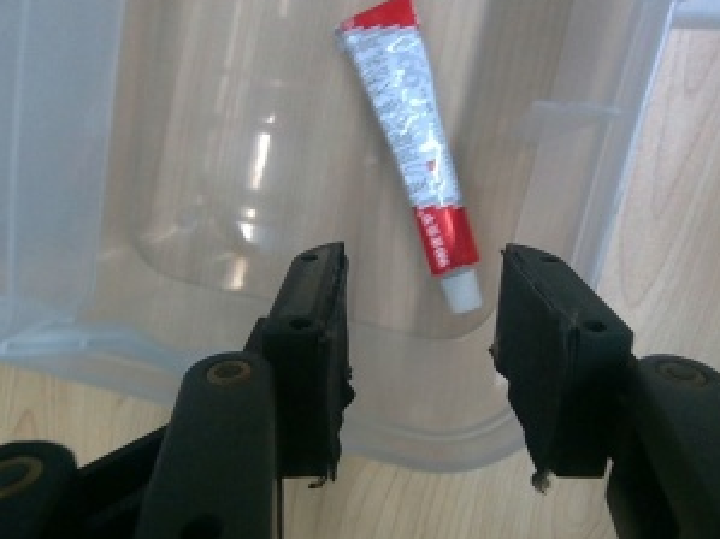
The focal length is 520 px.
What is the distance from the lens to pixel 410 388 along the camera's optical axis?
244 millimetres

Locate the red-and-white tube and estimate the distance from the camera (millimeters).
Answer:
[412,143], 209 millimeters

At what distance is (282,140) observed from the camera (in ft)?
0.77

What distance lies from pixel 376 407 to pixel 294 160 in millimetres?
121

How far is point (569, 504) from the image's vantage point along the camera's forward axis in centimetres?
24.0

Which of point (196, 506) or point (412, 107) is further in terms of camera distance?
point (412, 107)

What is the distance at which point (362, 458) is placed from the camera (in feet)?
0.83

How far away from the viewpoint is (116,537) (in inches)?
2.43

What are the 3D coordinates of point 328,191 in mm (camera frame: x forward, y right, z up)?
(234, -14, 35)

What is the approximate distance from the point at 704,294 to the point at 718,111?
7.5cm

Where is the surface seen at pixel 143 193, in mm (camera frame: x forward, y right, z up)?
(248, -102, 36)

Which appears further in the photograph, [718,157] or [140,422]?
[140,422]

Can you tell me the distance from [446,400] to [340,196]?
0.348 ft

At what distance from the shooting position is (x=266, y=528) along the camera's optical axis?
0.05m

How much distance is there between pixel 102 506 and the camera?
0.209ft

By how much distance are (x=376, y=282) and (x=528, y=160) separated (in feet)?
0.28

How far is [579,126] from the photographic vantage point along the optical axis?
0.697ft

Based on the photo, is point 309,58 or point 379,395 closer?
point 309,58
